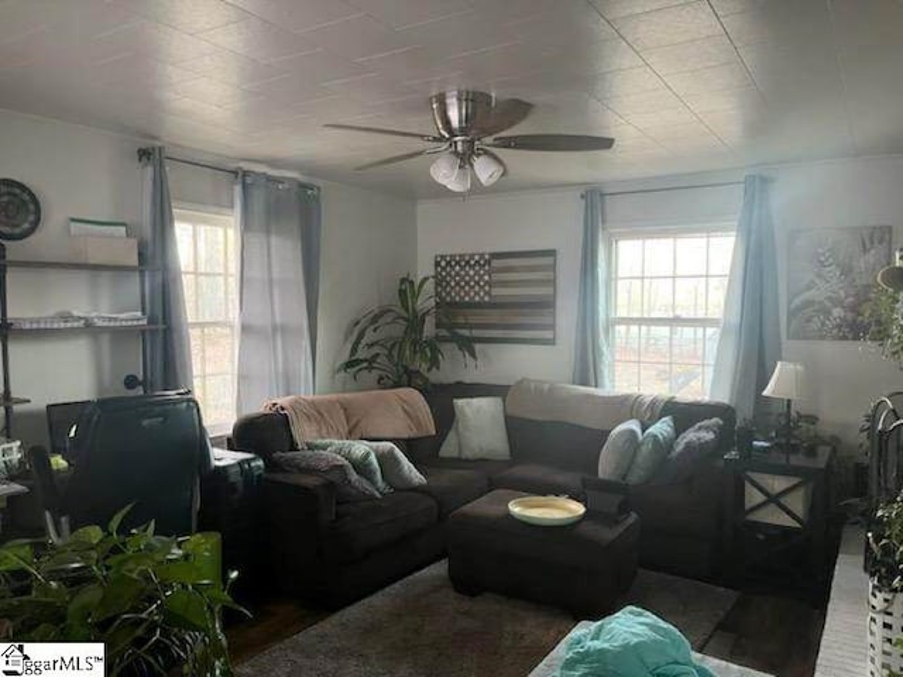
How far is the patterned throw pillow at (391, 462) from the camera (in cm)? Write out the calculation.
Opposite edges: (370, 441), (412, 488)
Actual span ≈ 36.8 cm
Span in the image = sqrt((412 - 370)^2 + (488 - 441)^2) = 63 px
Focal length ≈ 660 px
Distance from the camera = focal length * actual span / span in the image = 660 * 36.8 / 63 = 385.5 cm
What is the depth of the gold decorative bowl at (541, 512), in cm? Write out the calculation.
Opposite edges: (508, 510), (585, 510)
Actual span ≈ 38.3 cm
Span in the image = 585 - 508 = 77 px
Distance from the camera = focal length * actual span / span in the image = 660 * 38.3 / 77 = 328.3 cm
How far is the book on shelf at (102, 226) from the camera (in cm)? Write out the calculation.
Opposite edges: (68, 226), (129, 229)
Actual span ≈ 32.3 cm
Span in the image = sqrt((129 - 68)^2 + (229 - 226)^2) = 61 px
Distance from the camera = focal length * actual span / span in the image = 660 * 32.3 / 61 = 349.5 cm
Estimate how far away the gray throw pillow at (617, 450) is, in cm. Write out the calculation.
Opposite edges: (633, 418), (607, 480)
Actual span ≈ 38.9 cm
Span in the image = sqrt((633 - 607)^2 + (480 - 418)^2) = 67 px
Distance from the camera = focal length * actual span / span in the image = 660 * 38.9 / 67 = 383.2 cm
